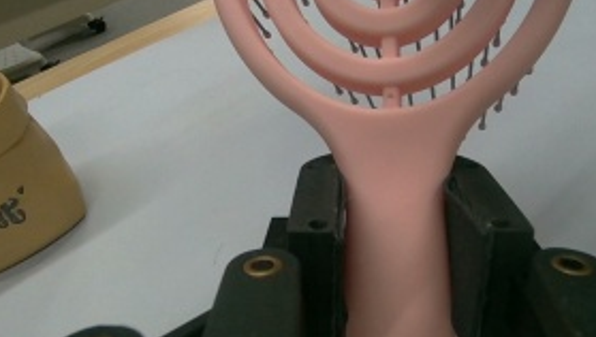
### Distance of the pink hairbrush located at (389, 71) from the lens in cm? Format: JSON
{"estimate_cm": 7.8}

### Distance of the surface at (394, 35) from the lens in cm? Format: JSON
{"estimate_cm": 7.9}

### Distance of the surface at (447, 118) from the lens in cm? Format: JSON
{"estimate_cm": 7.8}

